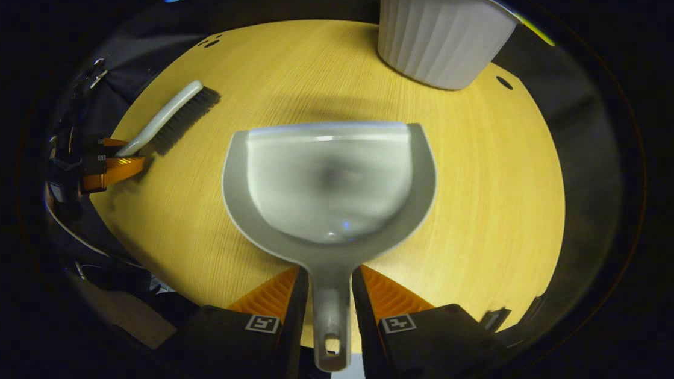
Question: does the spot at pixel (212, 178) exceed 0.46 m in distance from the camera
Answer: Nope

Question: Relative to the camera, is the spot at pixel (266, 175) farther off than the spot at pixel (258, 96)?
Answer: Nope

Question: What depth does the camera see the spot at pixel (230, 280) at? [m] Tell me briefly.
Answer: 0.165 m.

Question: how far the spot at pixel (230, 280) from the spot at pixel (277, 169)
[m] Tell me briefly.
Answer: It comes to 0.148 m.

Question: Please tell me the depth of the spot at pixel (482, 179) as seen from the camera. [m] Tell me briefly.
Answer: That's 0.191 m.

